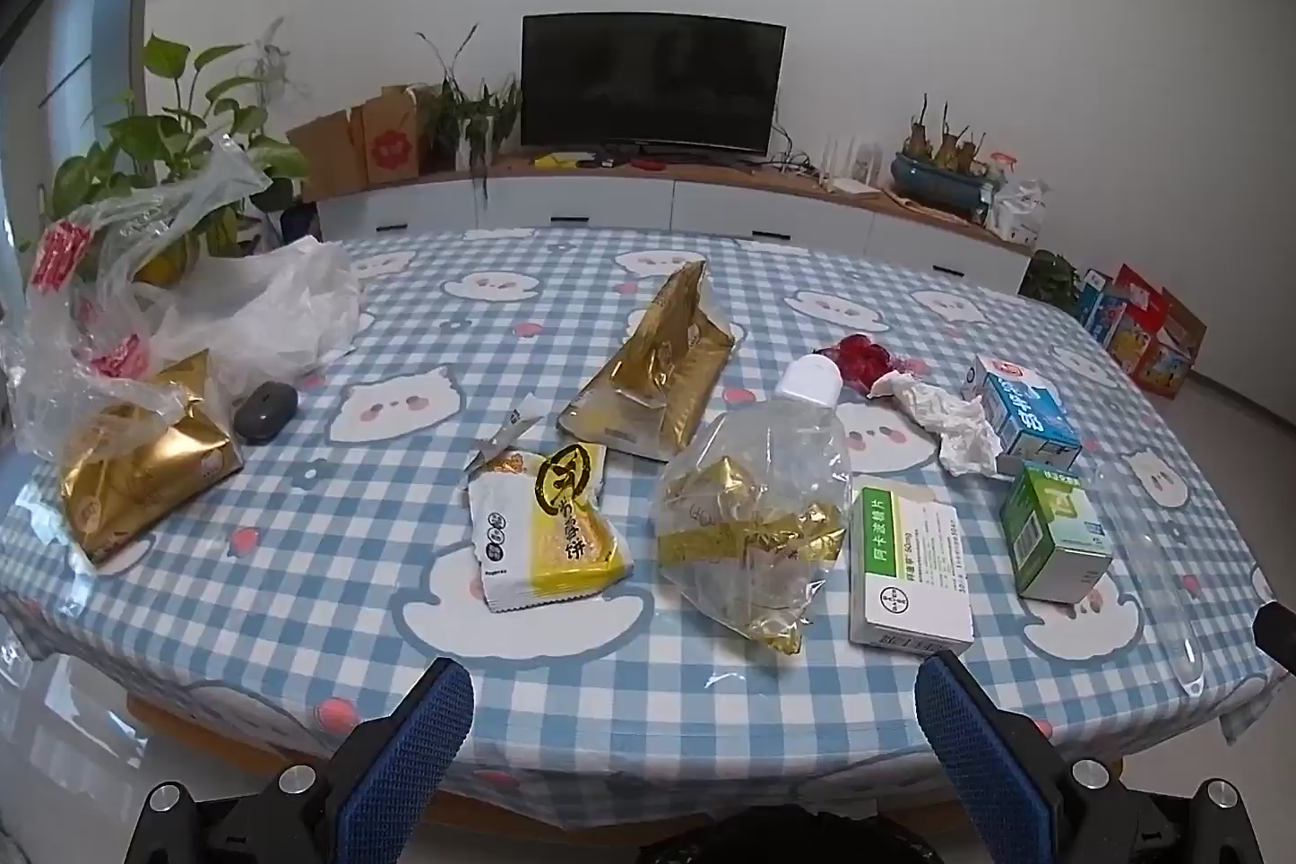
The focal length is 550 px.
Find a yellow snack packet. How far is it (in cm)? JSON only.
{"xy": [548, 530], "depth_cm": 27.5}
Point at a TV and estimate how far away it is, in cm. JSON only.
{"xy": [652, 82], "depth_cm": 119.6}
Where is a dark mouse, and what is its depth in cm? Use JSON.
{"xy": [265, 410], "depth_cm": 30.7}
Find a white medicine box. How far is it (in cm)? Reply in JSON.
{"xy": [911, 565], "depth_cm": 27.0}
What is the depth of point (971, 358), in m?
0.489
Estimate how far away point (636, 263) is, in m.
0.547
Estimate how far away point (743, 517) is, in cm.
23.1
